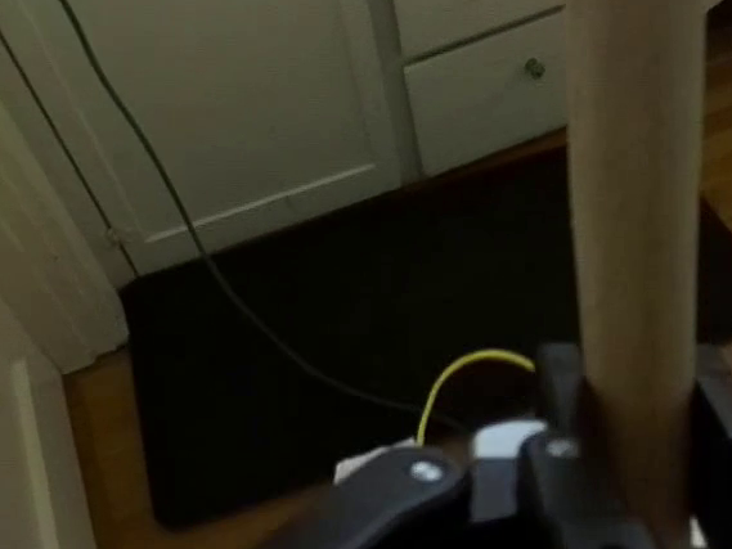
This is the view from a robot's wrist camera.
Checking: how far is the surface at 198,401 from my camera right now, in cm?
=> 148.1 cm
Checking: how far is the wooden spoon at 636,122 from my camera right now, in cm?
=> 11.7 cm
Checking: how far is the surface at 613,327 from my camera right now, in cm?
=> 13.5 cm
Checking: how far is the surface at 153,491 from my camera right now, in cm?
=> 139.6 cm
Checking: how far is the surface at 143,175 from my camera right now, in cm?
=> 153.1 cm
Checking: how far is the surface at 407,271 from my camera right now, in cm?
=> 158.1 cm
